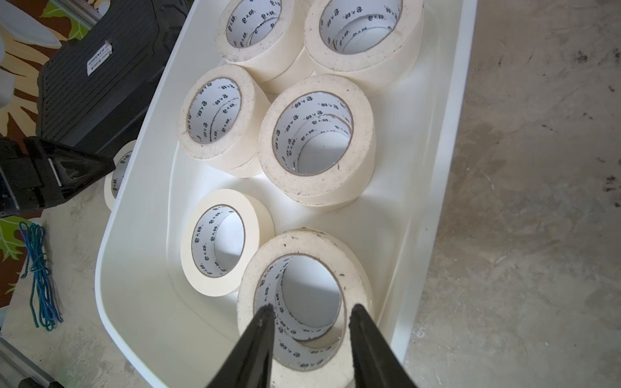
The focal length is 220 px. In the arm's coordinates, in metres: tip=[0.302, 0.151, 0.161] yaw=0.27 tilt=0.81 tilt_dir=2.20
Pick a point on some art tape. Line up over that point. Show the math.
Art tape: pixel (225, 105)
Spot straight below the gripper: (345, 294)
Error right in the picture ≈ -0.169 m
Error up in the picture ≈ 0.218 m
Picture right, in the arm's axes = (cos(yaw), sin(yaw)) = (cos(0.27), sin(0.27)) = (0.964, 0.267)
Picture up, in the arm's axes = (-sin(yaw), cos(yaw)) = (-0.267, 0.964)
Move = error right × picture right + error up × picture up = -0.169 × (0.964, 0.267) + 0.218 × (-0.267, 0.964) = (-0.221, 0.165) m
Goal = tip + move = (0.302, 0.151) + (-0.221, 0.165) = (0.081, 0.316) m
Distance to move = √((-0.221)² + 0.165²) = 0.276 m
Lined up to begin with (within 0.02 m)? 0.276 ≥ 0.02, so no
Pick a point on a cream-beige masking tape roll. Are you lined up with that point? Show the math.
Cream-beige masking tape roll: pixel (214, 274)
Spot straight below the gripper: (345, 294)
Error right in the picture ≈ -0.167 m
Error up in the picture ≈ 0.007 m
Picture right, in the arm's axes = (cos(yaw), sin(yaw)) = (cos(0.27), sin(0.27)) = (0.964, 0.267)
Picture up, in the arm's axes = (-sin(yaw), cos(yaw)) = (-0.267, 0.964)
Move = error right × picture right + error up × picture up = -0.167 × (0.964, 0.267) + 0.007 × (-0.267, 0.964) = (-0.163, -0.038) m
Goal = tip + move = (0.302, 0.151) + (-0.163, -0.038) = (0.139, 0.113) m
Distance to move = √((-0.163)² + (-0.038)²) = 0.167 m
Lined up (within 0.02 m)? 0.167 ≥ 0.02, so no
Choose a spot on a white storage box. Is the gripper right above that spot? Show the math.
White storage box: pixel (171, 328)
Spot straight below the gripper: (345, 294)
Error right in the picture ≈ -0.205 m
Error up in the picture ≈ -0.047 m
Picture right, in the arm's axes = (cos(yaw), sin(yaw)) = (cos(0.27), sin(0.27)) = (0.964, 0.267)
Picture up, in the arm's axes = (-sin(yaw), cos(yaw)) = (-0.267, 0.964)
Move = error right × picture right + error up × picture up = -0.205 × (0.964, 0.267) + (-0.047) × (-0.267, 0.964) = (-0.185, -0.100) m
Goal = tip + move = (0.302, 0.151) + (-0.185, -0.100) = (0.117, 0.051) m
Distance to move = √((-0.185)² + (-0.100)²) = 0.210 m
Lined up (within 0.02 m)? 0.210 ≥ 0.02, so no
